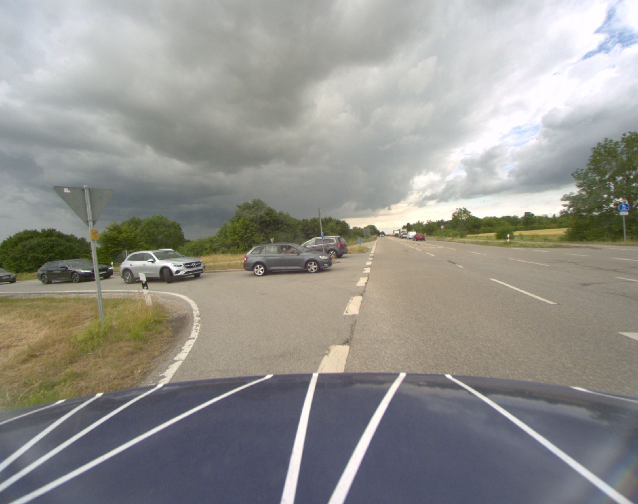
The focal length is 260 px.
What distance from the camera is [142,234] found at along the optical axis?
4056 cm

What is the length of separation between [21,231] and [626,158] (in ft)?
271

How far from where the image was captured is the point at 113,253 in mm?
34506

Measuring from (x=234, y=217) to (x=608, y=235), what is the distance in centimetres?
4707

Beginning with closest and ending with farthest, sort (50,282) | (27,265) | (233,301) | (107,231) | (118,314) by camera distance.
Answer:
(118,314), (233,301), (50,282), (107,231), (27,265)

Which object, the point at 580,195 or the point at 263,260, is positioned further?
the point at 580,195

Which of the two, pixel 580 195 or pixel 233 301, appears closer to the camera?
pixel 233 301

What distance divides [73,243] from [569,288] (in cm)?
6219

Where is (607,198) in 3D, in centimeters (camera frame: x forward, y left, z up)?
(2015, -2232, 412)

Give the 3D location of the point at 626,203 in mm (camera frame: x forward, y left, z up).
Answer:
(21791, -25638, 4067)

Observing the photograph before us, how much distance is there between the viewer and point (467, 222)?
178 ft

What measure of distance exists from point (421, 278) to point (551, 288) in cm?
351

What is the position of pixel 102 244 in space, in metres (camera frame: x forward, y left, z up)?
(34.49, 29.29, 1.08)

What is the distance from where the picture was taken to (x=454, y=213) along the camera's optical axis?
181 feet

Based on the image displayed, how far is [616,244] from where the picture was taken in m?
19.1

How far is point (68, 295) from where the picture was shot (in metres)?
11.9

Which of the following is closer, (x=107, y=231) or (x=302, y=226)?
(x=107, y=231)

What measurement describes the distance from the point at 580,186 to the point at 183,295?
103 ft

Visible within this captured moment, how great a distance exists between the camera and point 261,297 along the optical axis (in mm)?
7871

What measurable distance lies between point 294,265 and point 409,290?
18.2ft

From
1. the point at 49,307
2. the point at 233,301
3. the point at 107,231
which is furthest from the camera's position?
the point at 107,231

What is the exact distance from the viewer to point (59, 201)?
4.34 m

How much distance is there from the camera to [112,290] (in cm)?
1233
